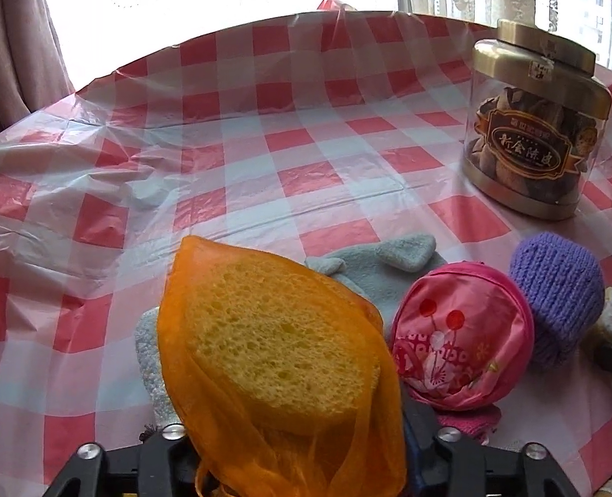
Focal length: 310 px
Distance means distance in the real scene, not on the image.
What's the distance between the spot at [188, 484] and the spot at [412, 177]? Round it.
29 centimeters
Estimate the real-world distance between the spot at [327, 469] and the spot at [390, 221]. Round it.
20 centimeters
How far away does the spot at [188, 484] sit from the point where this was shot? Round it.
6 centimeters
